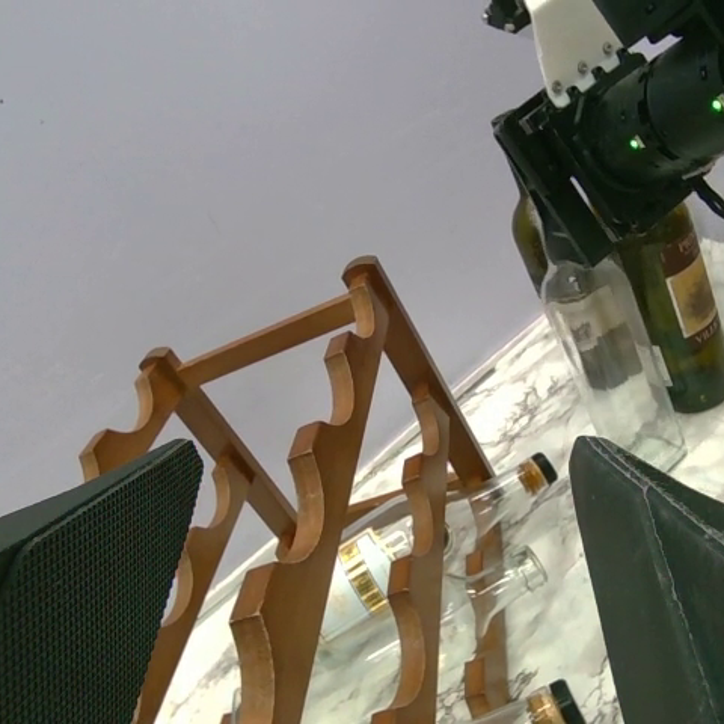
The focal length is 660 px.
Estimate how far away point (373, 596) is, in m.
0.51
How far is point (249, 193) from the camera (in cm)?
64.7
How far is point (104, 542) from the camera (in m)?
0.10
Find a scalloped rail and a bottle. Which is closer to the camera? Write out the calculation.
Scalloped rail: at (278, 611), depth ≈ 25.7 cm
Bottle: at (659, 252), depth ≈ 51.5 cm
Compare the depths: 25.7 < 51.5
Closer: scalloped rail
